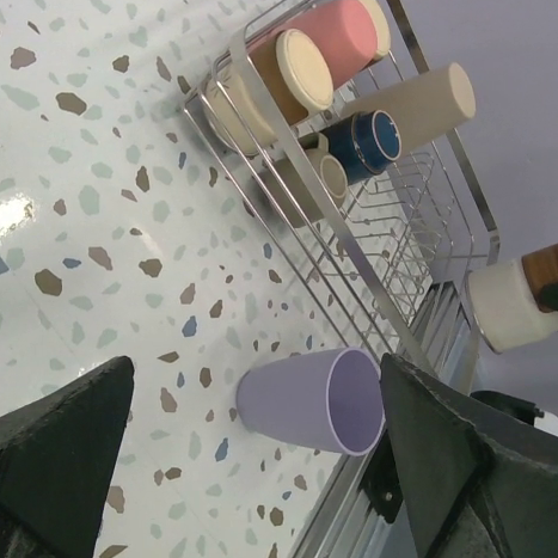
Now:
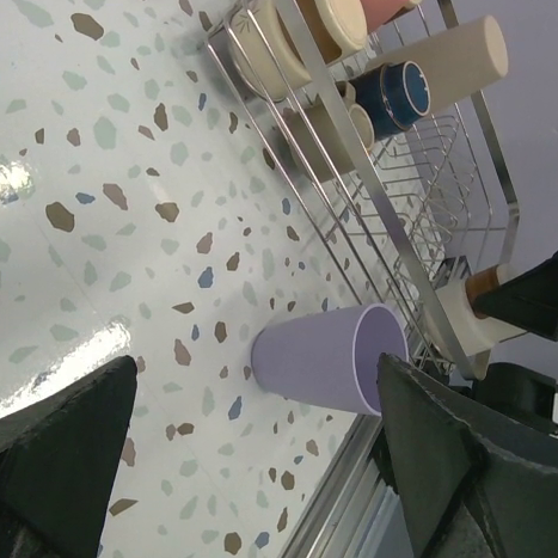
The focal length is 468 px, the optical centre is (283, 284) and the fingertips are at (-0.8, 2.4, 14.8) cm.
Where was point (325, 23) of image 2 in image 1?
[291, 88]
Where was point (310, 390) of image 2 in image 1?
[292, 430]
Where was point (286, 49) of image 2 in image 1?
[255, 111]
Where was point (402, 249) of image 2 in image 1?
[376, 290]
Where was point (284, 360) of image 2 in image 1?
[267, 402]
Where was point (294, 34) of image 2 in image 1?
[259, 102]
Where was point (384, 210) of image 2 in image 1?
[354, 255]
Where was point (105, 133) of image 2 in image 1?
[90, 200]
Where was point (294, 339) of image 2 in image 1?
[275, 383]
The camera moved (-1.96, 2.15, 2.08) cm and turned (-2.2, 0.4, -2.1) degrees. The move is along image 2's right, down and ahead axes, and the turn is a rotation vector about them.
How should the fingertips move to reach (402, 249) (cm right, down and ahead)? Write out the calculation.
Match in image 1: (376, 290)
Lens distortion: small
Without the rotation = (376, 290) rotated by (2.2, -0.4, 2.1) degrees = (373, 275)
Parallax in x = 373 − 402 = -29 px
Pixels from centre = 373 − 283 = 90 px
Depth = (focal length × move right − pixels from centre × move ahead) ÷ parallax = (468 × (-1.96) − 90 × 2.08) ÷ (-29) = (-917.28 − 187.2) ÷ (-29) = -1104.48 ÷ (-29) = 38.1 cm
Right of the camera = (x − centre x) × depth ÷ focal length = (402 − 283) × 38.1 ÷ 468 = 9.7 cm
Down from the camera = (y − centre y) × depth ÷ focal length = (249 − 284) × 38.1 ÷ 468 = -2.8 cm
Offset = (right, down, depth) − fingertips = (9.7, -2.8, 38.1) − (-0.8, 2.4, 14.8) = (10.5, -5.2, 23.3) cm
Between the fingers? no
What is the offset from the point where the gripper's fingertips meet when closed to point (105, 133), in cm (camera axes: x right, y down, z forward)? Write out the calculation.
Match in image 1: (90, 200)
Lens distortion: small
Without the rotation = (90, 200) rotated by (2.2, -0.4, 2.1) degrees = (88, 174)
Parallax in y = 174 − 133 = 41 px
Pixels from centre = 174 − 284 = -110 px
Depth = (focal length × move down − pixels from centre × move ahead) ÷ parallax = (468 × 2.15 − (-110) × 2.08) ÷ 41 = (1006.2 − (-228.8)) ÷ 41 = 1235 ÷ 41 = 30.1 cm
Right of the camera ≈ -11.6 cm
Down from the camera ≈ -9.9 cm
Offset = (right, down, depth) − fingertips = (-11.6, -9.9, 30.1) − (-0.8, 2.4, 14.8) = (-10.8, -12.3, 15.3) cm
Between the fingers? no
